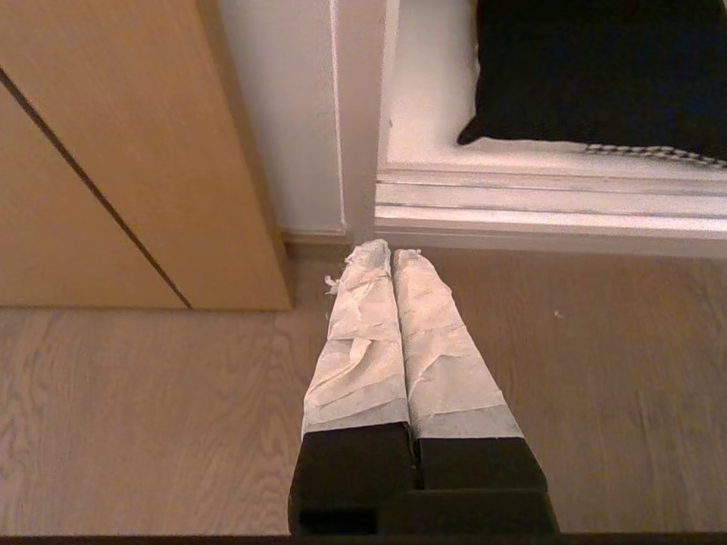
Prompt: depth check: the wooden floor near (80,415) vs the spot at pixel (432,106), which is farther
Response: the spot at pixel (432,106)

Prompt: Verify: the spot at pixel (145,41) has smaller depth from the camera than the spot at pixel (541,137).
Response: yes

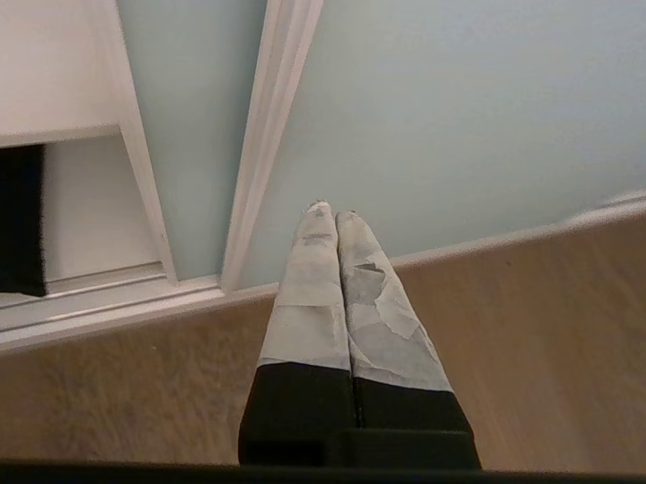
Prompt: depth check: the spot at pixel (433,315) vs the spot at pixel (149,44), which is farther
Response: the spot at pixel (433,315)

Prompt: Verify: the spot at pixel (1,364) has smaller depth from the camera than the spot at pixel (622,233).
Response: yes

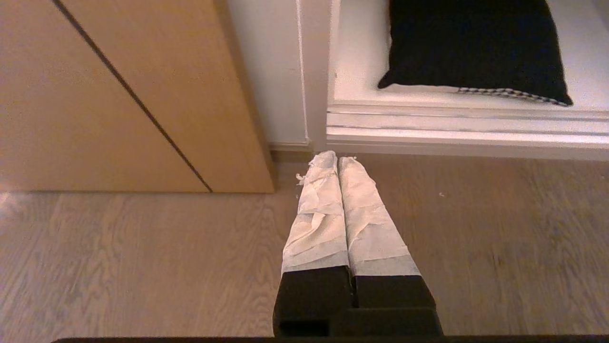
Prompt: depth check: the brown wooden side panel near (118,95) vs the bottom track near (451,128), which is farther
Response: the bottom track

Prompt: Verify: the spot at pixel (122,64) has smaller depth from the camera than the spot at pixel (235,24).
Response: yes

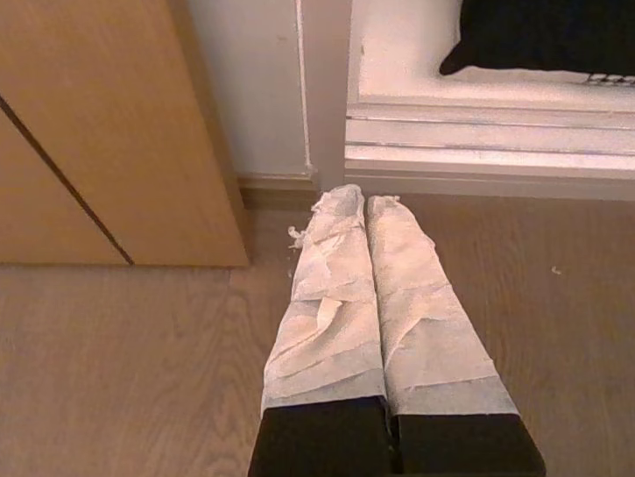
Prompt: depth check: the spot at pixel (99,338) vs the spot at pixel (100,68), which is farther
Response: the spot at pixel (99,338)

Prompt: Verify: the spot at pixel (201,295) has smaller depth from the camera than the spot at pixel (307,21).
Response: no

